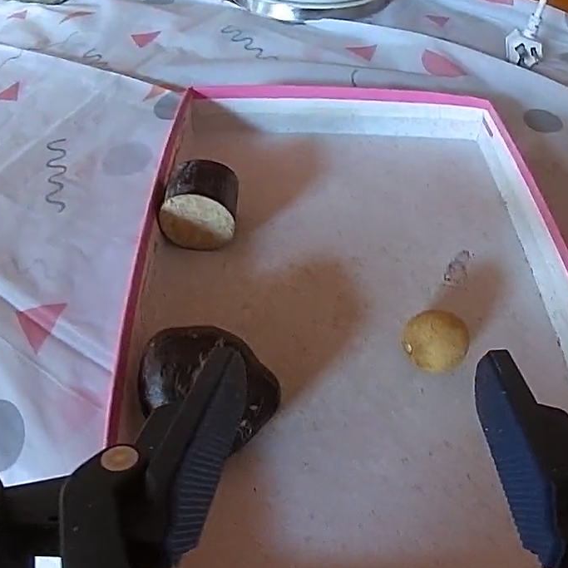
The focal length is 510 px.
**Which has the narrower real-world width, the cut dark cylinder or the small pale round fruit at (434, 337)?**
The small pale round fruit.

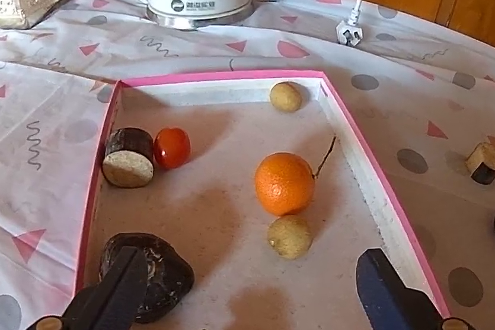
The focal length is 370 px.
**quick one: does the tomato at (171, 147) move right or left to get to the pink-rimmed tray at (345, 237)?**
Right.

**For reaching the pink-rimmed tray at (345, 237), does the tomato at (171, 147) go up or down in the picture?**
Down.

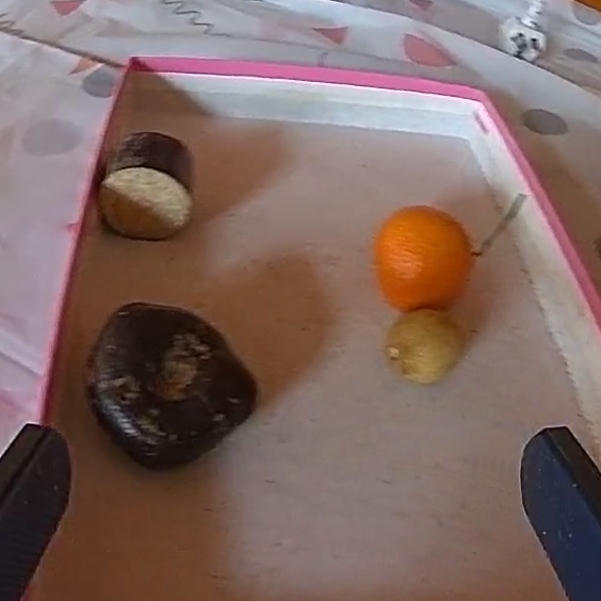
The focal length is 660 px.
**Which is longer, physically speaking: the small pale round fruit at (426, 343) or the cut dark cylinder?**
The cut dark cylinder.

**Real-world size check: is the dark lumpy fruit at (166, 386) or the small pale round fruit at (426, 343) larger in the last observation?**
The dark lumpy fruit.

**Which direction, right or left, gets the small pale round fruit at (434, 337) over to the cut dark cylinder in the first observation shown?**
Left.

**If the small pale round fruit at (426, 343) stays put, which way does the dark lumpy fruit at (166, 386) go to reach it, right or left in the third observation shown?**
Right.

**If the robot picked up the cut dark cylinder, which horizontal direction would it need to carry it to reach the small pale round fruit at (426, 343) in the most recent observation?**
Right.

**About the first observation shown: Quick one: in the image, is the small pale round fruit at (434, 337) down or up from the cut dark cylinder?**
Down.

